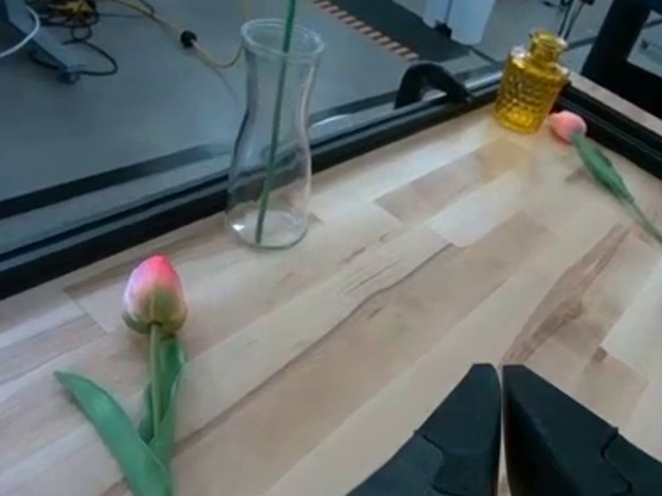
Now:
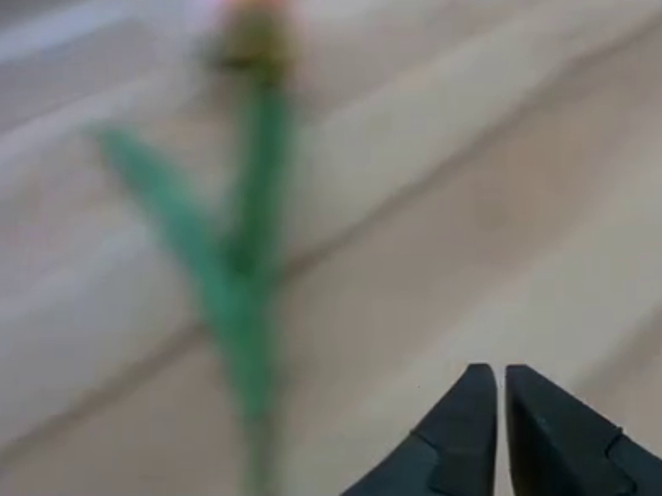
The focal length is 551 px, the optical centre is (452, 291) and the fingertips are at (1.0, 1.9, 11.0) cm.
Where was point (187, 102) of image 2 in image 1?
[117, 353]
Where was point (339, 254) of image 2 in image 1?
[217, 427]
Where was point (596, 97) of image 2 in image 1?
[385, 312]
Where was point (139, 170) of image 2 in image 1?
[86, 393]
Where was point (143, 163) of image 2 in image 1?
[88, 389]
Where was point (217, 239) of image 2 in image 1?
[136, 426]
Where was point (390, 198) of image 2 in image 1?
[250, 390]
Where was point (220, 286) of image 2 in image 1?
[137, 452]
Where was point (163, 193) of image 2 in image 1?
[101, 404]
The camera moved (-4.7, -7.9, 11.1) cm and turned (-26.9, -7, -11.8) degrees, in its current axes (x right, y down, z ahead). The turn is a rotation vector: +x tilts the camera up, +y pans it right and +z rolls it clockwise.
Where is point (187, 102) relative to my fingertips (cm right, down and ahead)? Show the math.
In image 1: (117, 353)
Lens distortion: small
Corrected for the turn = (117, 353) rotated by (26.9, 7, 11.8) degrees = (201, 24)
Shift in y = 24 − 102 = -78 px
Pixels from centre = 24 − 291 = -267 px
Depth = (focal length × move down − pixels from centre × move ahead) / shift = (551 × (-7.9) − (-267) × 11.1) / (-78) = (-4352.9 − (-2963.7)) / (-78) = -1389.2 / (-78) = 17.8 cm
Right of the camera ≈ -8.7 cm
Down from the camera ≈ -6.2 cm
From the fingertips = (right, down, depth) − fingertips = (-8.7, -6.2, 17.8) − (1.0, 1.9, 11.0) = (-9.7, -8.1, 6.8) cm
Would the fingertips close on that exact spot? no
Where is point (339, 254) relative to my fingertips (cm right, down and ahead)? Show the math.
In image 1: (217, 427)
Lens distortion: small
Corrected for the turn = (217, 427) rotated by (26.9, 7, 11.8) degrees = (295, 121)
Shift in y = 121 − 254 = -133 px
Pixels from centre = 121 − 291 = -170 px
Depth = (focal length × move down − pixels from centre × move ahead) / shift = (551 × (-7.9) − (-170) × 11.1) / (-133) = (-4352.9 − (-1887)) / (-133) = -2465.9 / (-133) = 18.5 cm
Right of the camera = (x − centre x) × depth / focal length = (339 − 452) × 18.5 / 551 = -3.8 cm
Down from the camera = (y − centre y) × depth / focal length = (254 − 291) × 18.5 / 551 = -1.2 cm
From the fingertips = (right, down, depth) − fingertips = (-3.8, -1.2, 18.5) − (1.0, 1.9, 11.0) = (-4.8, -3.1, 7.5) cm
Would the fingertips close on that exact spot? no
